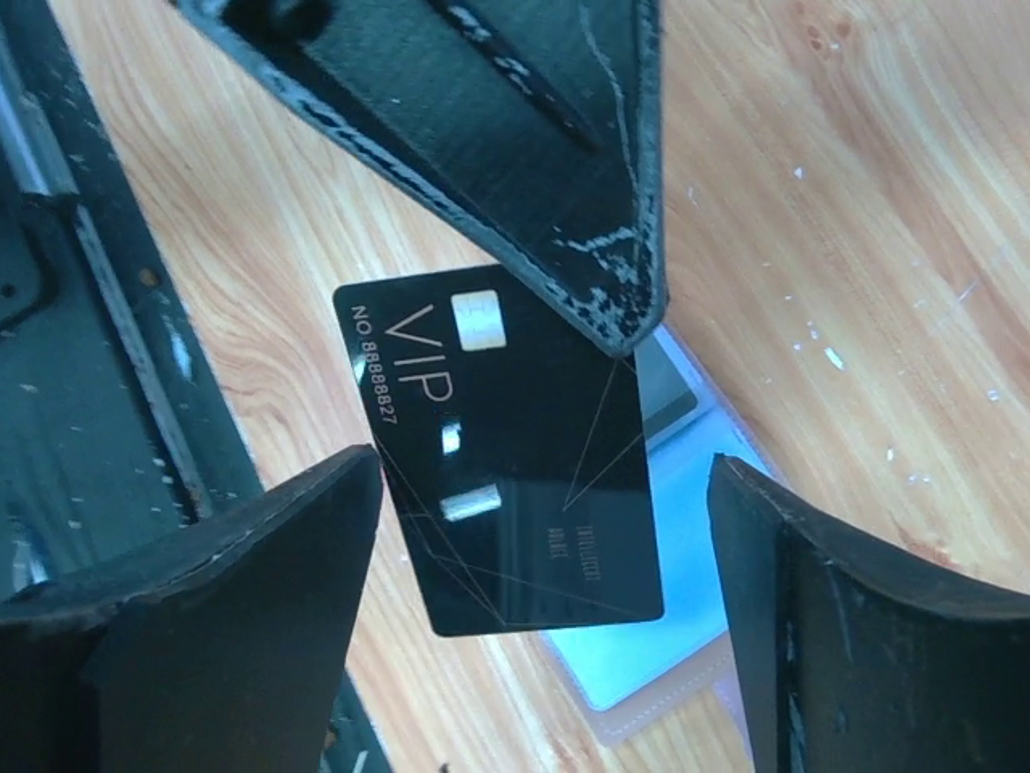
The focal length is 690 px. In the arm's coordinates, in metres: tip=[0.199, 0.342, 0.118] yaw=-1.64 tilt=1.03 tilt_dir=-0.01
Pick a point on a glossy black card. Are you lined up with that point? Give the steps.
Glossy black card: pixel (502, 406)
Spot straight below the gripper: (541, 466)
Offset right in the image ≈ -0.004 m
Offset up in the image ≈ 0.011 m
Image right, in the arm's axes = (cos(yaw), sin(yaw)) = (cos(-1.64), sin(-1.64)) = (-0.069, -0.998)
Image up, in the arm's axes = (-sin(yaw), cos(yaw)) = (0.998, -0.069)
Move = offset right × image right + offset up × image up = -0.004 × (-0.069, -0.998) + 0.011 × (0.998, -0.069) = (0.011, 0.003) m
Target = tip + move = (0.199, 0.342) + (0.011, 0.003) = (0.210, 0.345) m
Length of the move = √(0.011² + 0.003²) = 0.011 m
Lined up (within 0.02 m)? 0.011 < 0.02, so yes
